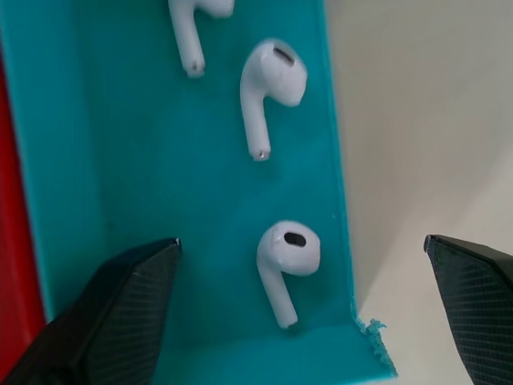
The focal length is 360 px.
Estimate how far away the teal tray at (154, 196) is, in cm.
9.7
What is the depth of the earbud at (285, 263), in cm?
11.0
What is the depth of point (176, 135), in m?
0.11
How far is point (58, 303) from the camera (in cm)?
7.1
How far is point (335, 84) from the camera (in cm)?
11.7
